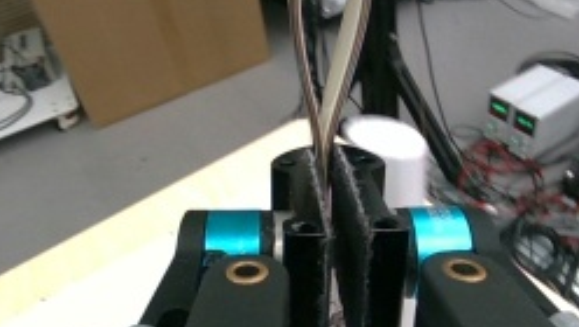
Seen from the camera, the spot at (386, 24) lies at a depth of 1306 mm.
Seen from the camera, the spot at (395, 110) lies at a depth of 1431 mm.
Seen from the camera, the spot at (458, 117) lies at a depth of 1602 mm.
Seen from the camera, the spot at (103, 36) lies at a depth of 1684 mm.
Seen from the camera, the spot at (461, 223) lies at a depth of 86 mm.
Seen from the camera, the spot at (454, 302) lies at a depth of 63 mm.
